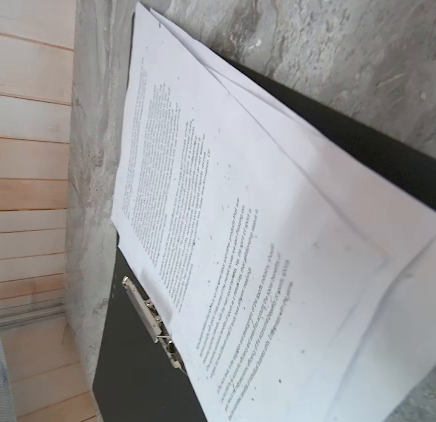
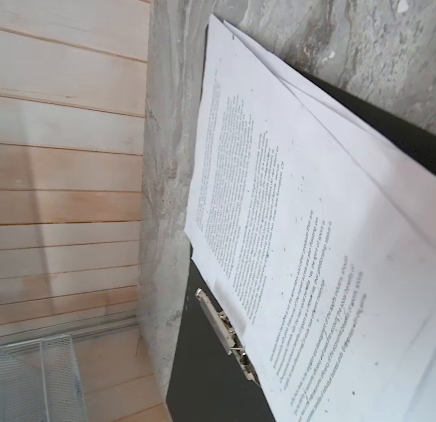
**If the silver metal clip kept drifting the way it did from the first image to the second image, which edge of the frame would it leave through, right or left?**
right

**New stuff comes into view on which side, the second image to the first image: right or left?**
right

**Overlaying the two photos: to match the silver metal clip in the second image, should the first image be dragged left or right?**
right

